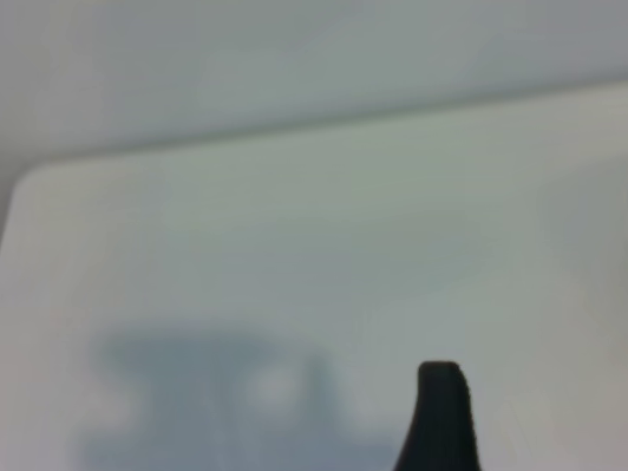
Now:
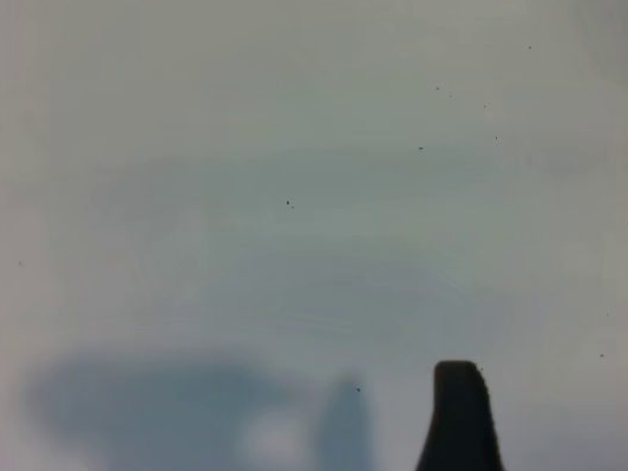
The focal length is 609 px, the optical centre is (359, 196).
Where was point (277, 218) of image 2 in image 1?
out of view
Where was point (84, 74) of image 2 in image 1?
[182, 387]
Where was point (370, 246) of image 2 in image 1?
out of view
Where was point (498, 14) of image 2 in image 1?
[520, 306]
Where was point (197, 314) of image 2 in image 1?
out of view
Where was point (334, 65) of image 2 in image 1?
[383, 367]
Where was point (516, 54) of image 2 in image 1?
[537, 350]
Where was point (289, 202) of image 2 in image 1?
out of view
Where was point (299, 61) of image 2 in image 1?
[353, 365]
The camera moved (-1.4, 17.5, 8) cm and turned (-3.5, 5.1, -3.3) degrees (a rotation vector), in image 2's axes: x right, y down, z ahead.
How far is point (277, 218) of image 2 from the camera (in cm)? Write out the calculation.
Match in image 1: out of view, so can't triangulate
Estimated depth ≈ 31.6 cm
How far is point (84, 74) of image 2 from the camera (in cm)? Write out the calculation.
Match in image 1: (182, 387)
Lens distortion: small
Without the rotation = (182, 387) rotated by (3.5, -5.1, 3.3) degrees = (115, 340)
Shift in y = 340 − 74 = 266 px
Pixels from centre = 340 − 196 = 144 px
Depth = (focal length × move down − pixels from centre × move ahead) / shift = (609 × 17.5 − 144 × 8) / 266 = (10657.5 − 1152) / 266 = 9505.5 / 266 = 35.7 cm
